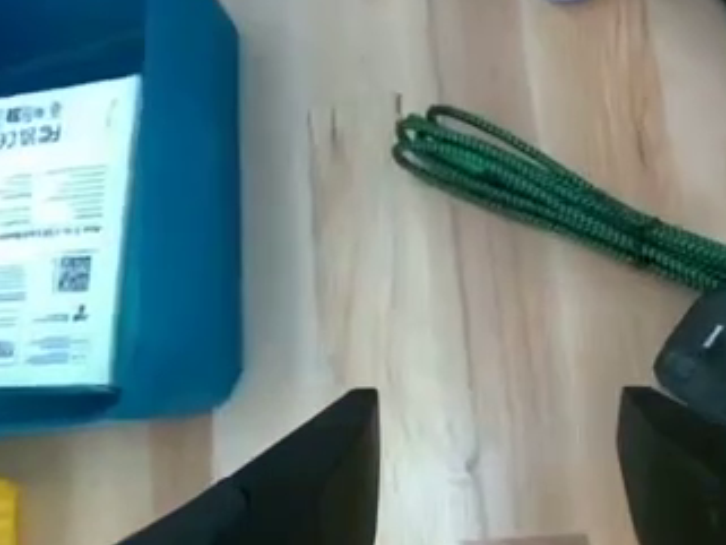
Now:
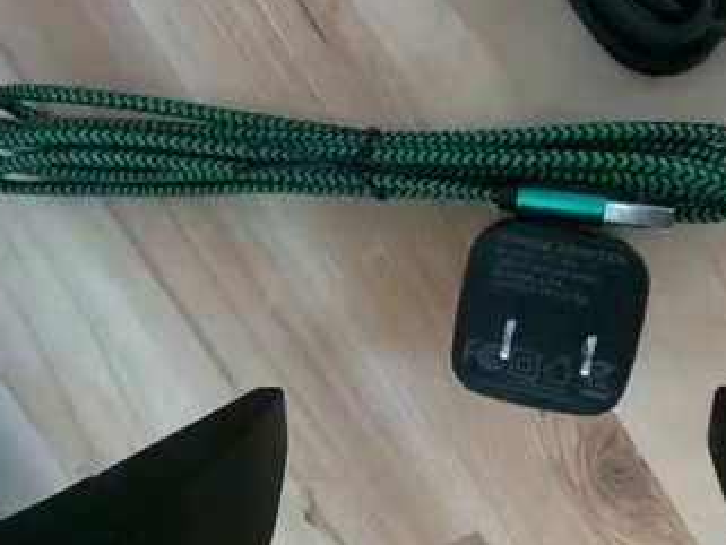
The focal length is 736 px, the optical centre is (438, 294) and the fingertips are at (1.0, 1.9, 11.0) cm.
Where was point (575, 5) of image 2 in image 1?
out of view
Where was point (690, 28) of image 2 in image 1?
out of view
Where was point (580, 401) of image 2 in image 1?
out of view
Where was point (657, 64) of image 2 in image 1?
out of view
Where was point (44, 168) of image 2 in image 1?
[430, 157]
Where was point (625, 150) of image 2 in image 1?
out of view
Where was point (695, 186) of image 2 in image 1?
out of view
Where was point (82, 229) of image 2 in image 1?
[426, 209]
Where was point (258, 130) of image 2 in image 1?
[581, 190]
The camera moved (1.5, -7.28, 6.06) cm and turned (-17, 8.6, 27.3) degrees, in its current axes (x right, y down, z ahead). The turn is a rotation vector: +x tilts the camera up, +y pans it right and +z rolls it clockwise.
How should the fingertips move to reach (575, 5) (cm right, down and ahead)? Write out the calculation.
Same point in image 1: out of view, so can't triangulate
Depth ~ 14.6 cm
Right of the camera = (x - centre x) * depth / focal length = (575 - 438) * 14.6 / 736 = 2.7 cm
Down from the camera = (y - centre y) * depth / focal length = (5 - 294) * 14.6 / 736 = -5.7 cm
Offset = (right, down, depth) - fingertips = (2.7, -5.7, 14.6) - (1.0, 1.9, 11.0) = (1.7, -7.6, 3.6) cm
Between the fingers? no
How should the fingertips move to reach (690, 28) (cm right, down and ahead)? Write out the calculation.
Same point in image 1: out of view, so can't triangulate
Depth ~ 13.0 cm
Right of the camera = (x - centre x) * depth / focal length = (690 - 438) * 13.0 / 736 = 4.5 cm
Down from the camera = (y - centre y) * depth / focal length = (28 - 294) * 13.0 / 736 = -4.7 cm
Offset = (right, down, depth) - fingertips = (4.5, -4.7, 13.0) - (1.0, 1.9, 11.0) = (3.5, -6.6, 2.0) cm
Between the fingers? no
